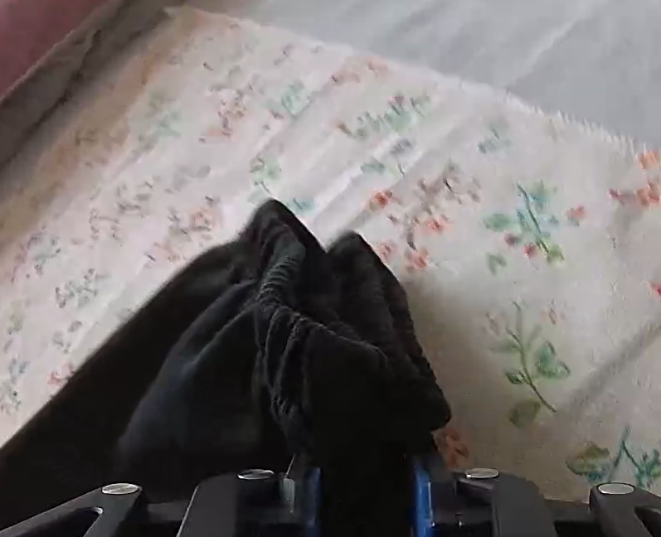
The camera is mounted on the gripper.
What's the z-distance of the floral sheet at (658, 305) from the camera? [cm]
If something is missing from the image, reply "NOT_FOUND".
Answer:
roughly 17.1 cm
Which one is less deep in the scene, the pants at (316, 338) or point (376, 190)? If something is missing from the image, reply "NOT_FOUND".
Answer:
the pants at (316, 338)
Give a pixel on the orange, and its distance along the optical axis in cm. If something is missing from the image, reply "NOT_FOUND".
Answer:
NOT_FOUND
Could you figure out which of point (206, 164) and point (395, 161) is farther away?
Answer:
point (206, 164)
